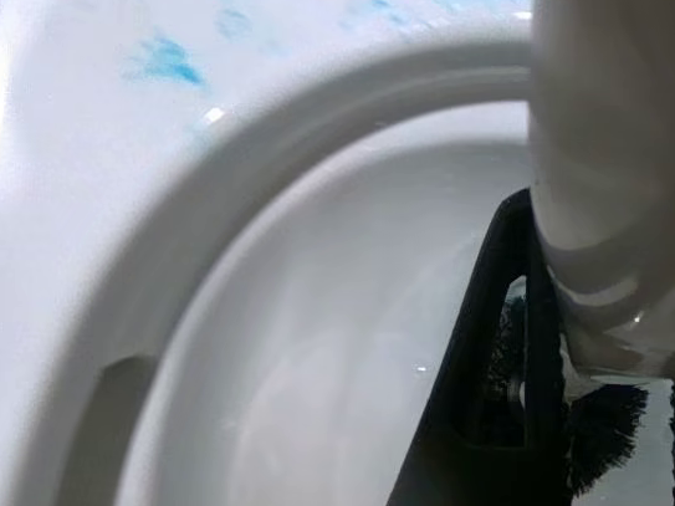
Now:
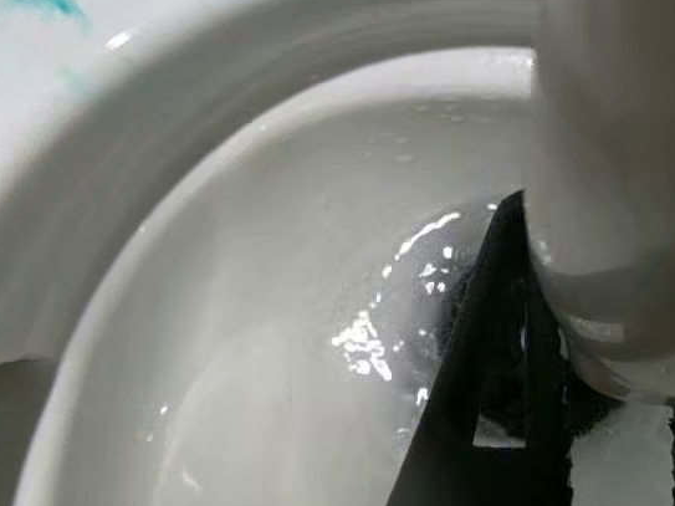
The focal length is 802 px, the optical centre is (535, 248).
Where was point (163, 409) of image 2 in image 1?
[241, 402]
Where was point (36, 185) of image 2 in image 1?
[161, 217]
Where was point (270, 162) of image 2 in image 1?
[338, 196]
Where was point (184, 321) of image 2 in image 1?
[261, 328]
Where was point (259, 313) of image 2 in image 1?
[322, 323]
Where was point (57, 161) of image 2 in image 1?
[179, 198]
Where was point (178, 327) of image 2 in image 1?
[256, 334]
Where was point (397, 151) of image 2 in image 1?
[443, 186]
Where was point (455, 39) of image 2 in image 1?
[496, 96]
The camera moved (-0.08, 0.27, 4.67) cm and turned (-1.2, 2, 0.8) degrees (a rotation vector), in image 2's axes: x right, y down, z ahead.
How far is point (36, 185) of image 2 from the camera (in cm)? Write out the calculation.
Same point in image 1: (161, 217)
Lens distortion: small
Corrected for the turn = (161, 217) rotated by (1.2, -2, -0.8) degrees = (125, 205)
Shift in x = 125 - 36 = 89 px
Pixels from centre = 125 - 535 = -410 px
Depth = (focal length * move right - pixels from centre * move ahead) / shift = (802 * (-0.08) - (-410) * 4.67) / 89 = (-64.16 - (-1914.7)) / 89 = 1850.54 / 89 = 20.8 cm
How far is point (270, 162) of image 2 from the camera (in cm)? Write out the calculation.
Same point in image 1: (338, 196)
Lens distortion: small
Corrected for the turn = (338, 196) rotated by (1.2, -2, -0.8) degrees = (307, 182)
Shift in x = 307 - 270 = 37 px
Pixels from centre = 307 - 535 = -228 px
Depth = (focal length * move right - pixels from centre * move ahead) / shift = (802 * (-0.08) - (-228) * 4.67) / 37 = (-64.16 - (-1064.76)) / 37 = 1000.6 / 37 = 27.0 cm
